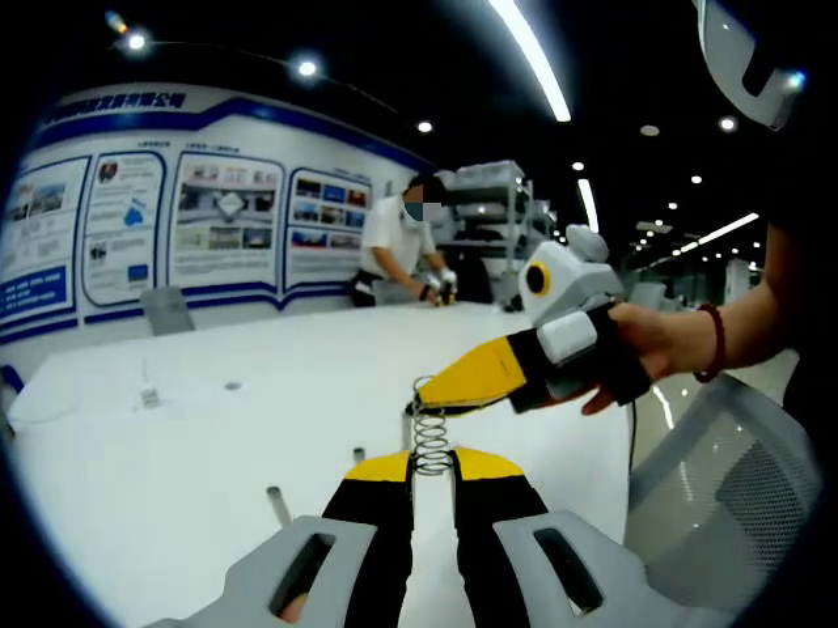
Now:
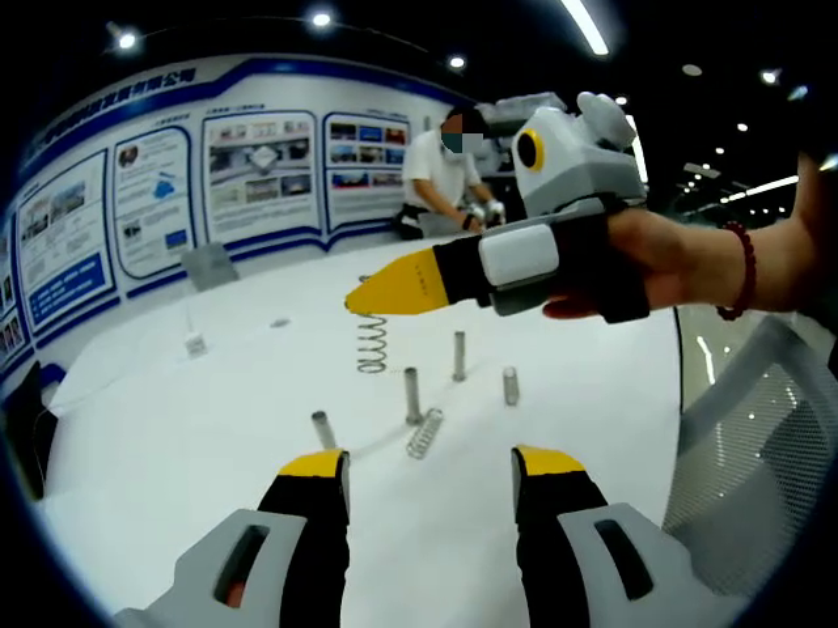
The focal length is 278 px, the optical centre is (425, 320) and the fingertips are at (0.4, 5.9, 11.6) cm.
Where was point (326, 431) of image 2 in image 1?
[280, 504]
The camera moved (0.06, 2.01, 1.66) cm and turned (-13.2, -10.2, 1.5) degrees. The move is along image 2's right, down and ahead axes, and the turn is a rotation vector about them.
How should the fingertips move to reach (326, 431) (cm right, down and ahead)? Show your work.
Match in image 1: (280, 504)
Lens distortion: too large to triangulate
Depth by eye ≈ 17.9 cm
Right of the camera ≈ -7.0 cm
Down from the camera ≈ 7.9 cm
Offset = (right, down, depth) - fingertips = (-7.0, 7.9, 17.9) - (0.4, 5.9, 11.6) = (-7.4, 2.0, 6.3) cm
If I closed now, would that point be between the fingertips? no
